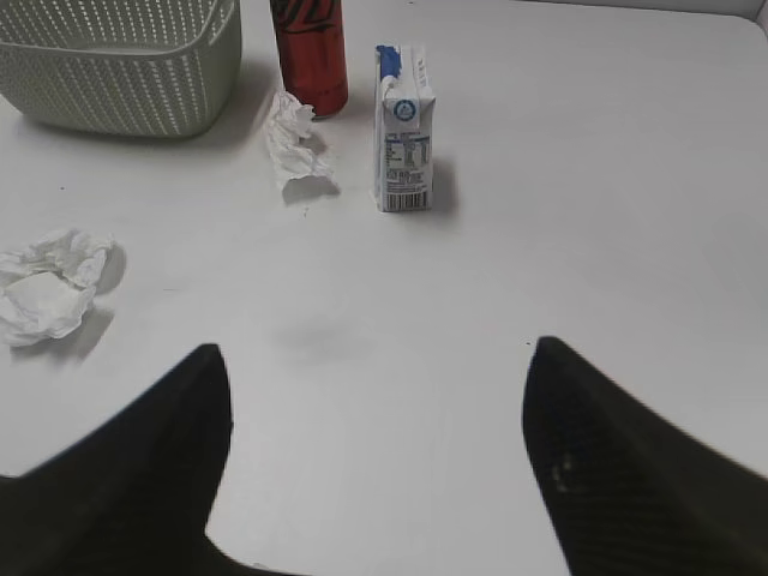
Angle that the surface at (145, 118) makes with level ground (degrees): 78 degrees
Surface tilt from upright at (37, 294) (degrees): 79 degrees
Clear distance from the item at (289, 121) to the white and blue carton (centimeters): 4 cm
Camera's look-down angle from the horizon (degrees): 55 degrees
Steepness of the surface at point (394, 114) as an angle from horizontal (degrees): 77 degrees
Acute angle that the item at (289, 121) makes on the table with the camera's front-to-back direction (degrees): 15 degrees
